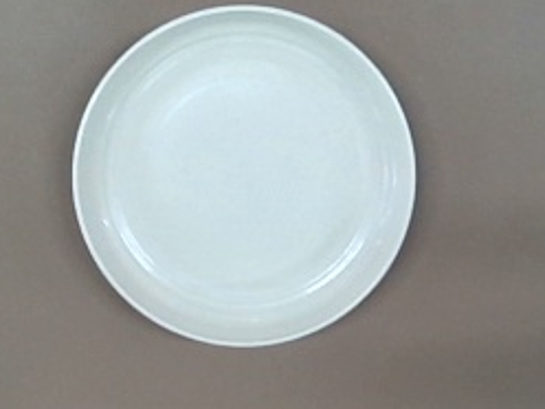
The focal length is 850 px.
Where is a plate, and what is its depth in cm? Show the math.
Location: (245, 150)
Edges: (73, 177), (414, 177)
Size in the image = 414 - 73 = 341 px
Real size ≈ 19.8 cm
Distance from the camera = focal length · real size / size in the image = 850 · 19.8 / 341 = 49.4 cm
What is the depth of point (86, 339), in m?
0.543
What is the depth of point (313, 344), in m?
0.545
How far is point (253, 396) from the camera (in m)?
0.554
